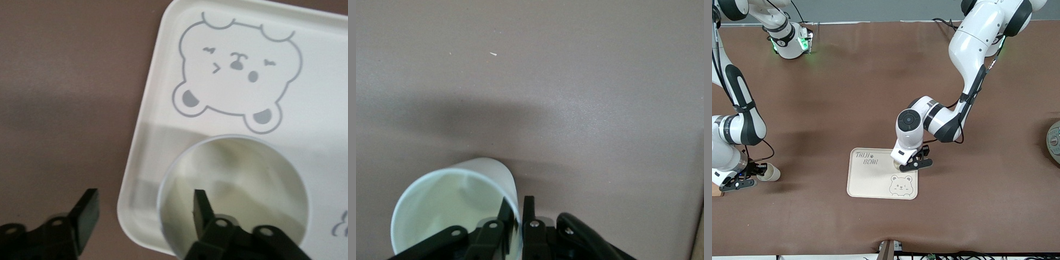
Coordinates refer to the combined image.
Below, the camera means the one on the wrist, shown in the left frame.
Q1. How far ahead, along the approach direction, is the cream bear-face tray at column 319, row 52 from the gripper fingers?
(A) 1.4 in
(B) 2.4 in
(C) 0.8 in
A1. (A) 1.4 in

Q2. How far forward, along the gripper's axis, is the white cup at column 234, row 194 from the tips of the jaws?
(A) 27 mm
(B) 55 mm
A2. (A) 27 mm

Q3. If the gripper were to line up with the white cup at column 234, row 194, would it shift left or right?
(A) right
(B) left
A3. (A) right

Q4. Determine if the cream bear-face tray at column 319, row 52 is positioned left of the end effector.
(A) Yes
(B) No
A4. (B) No

